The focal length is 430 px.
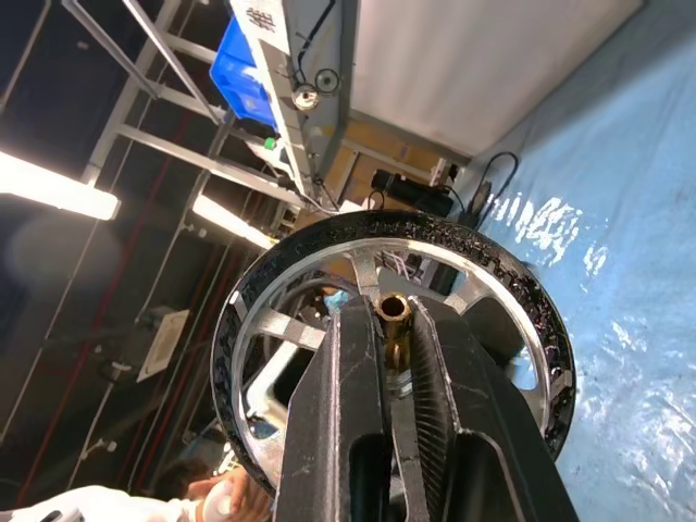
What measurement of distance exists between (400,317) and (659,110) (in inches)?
21.09

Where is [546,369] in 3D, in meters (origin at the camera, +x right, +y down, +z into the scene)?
(0.049, 0.025, 0.103)

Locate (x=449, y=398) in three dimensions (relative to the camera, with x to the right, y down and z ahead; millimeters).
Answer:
(16, 20, 65)

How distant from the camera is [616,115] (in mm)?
565

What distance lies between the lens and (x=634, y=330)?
353 mm

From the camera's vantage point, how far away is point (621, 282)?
15.74 inches

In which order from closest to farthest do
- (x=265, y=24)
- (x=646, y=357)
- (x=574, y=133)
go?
(x=646, y=357)
(x=265, y=24)
(x=574, y=133)

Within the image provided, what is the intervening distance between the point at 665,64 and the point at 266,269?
0.608 meters

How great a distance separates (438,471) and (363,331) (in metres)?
0.026

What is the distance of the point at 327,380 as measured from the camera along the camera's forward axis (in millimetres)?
69

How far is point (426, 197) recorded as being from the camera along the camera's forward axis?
4.061 ft

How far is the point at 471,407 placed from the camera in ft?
0.208

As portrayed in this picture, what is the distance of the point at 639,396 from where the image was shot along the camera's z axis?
317 mm

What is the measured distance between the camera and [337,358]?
7.1cm

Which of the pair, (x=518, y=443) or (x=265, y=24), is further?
(x=265, y=24)

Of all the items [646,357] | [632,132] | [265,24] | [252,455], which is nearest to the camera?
[252,455]

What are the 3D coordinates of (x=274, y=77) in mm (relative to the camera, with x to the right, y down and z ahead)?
(-91, -249, 561)

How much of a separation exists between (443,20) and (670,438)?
79.1 centimetres

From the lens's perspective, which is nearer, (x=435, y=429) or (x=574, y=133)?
(x=435, y=429)

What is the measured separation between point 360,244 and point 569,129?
72.8cm

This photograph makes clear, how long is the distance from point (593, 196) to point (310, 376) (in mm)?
566

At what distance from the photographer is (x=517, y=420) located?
2.49 inches

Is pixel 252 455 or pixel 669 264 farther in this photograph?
pixel 669 264
